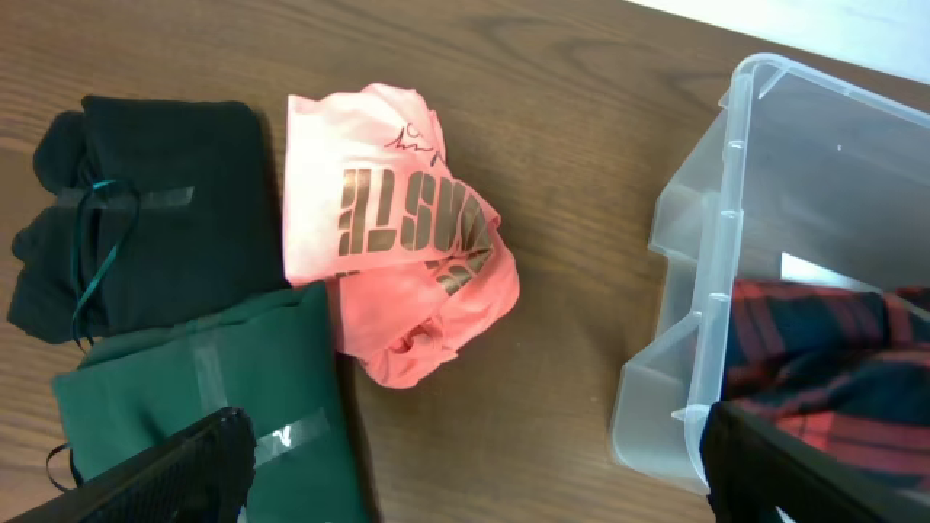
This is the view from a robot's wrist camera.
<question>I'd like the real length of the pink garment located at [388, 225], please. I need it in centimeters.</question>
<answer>22.5</answer>
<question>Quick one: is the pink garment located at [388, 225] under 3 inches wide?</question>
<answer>no</answer>
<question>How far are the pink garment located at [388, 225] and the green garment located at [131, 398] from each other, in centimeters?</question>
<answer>16.7</answer>
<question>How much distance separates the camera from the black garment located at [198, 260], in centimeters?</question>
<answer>28.7</answer>
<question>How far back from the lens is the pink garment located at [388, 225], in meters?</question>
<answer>0.310</answer>
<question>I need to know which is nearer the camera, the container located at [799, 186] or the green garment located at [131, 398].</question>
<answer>green garment</answer>
